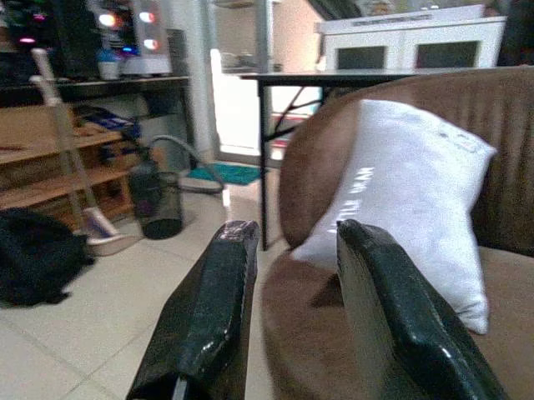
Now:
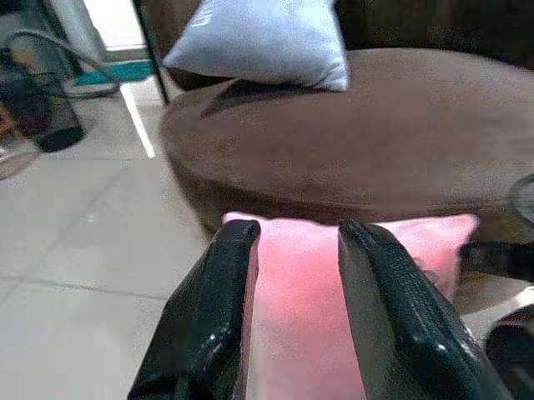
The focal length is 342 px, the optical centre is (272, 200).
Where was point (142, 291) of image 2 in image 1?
out of view
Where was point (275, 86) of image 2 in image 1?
hidden
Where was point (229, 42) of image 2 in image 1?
hidden
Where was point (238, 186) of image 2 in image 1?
out of view
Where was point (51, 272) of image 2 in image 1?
[114, 381]
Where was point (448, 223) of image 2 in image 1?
out of view
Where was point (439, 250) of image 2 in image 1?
out of view
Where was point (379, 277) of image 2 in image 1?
on the gripper
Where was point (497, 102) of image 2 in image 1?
out of view
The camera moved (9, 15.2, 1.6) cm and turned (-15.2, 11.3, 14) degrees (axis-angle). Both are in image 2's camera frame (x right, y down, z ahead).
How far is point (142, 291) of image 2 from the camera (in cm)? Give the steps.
In image 1: out of view, so can't triangulate
Depth by eye ≈ 79.4 cm
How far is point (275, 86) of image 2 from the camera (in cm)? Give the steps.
In image 1: hidden, so can't triangulate
Depth by eye ≈ 56.6 cm
